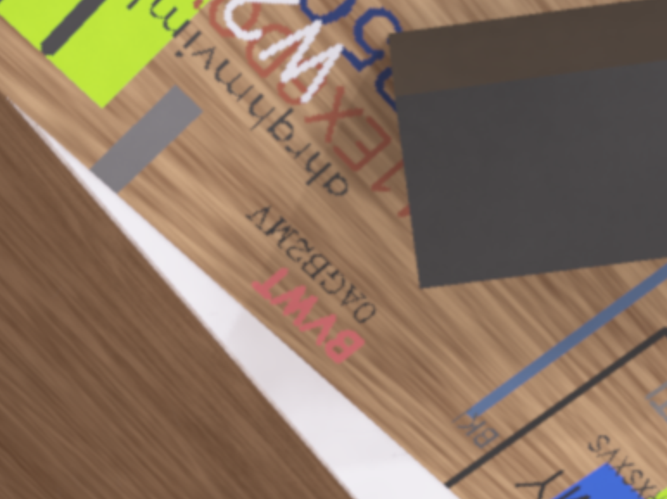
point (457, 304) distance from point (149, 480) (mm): 583
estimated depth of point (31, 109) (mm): 217
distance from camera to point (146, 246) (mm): 231
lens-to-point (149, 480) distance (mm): 763
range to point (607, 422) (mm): 249
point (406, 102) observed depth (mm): 165
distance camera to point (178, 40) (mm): 210
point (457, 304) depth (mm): 235
